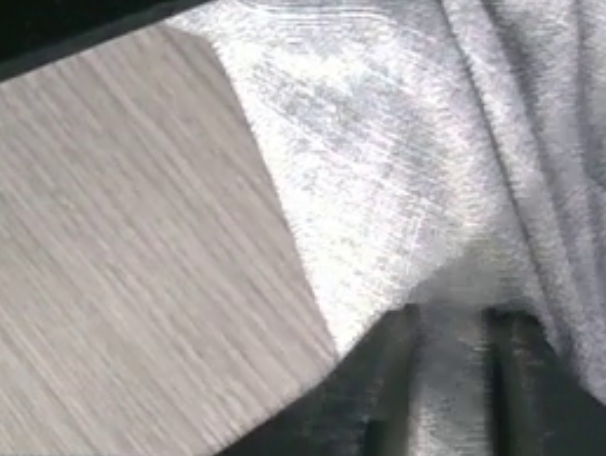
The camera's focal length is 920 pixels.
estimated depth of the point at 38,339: 22 centimeters
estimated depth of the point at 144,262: 20 centimeters
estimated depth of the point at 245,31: 15 centimeters
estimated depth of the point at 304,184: 15 centimeters
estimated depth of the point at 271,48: 15 centimeters
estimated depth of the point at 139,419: 21 centimeters
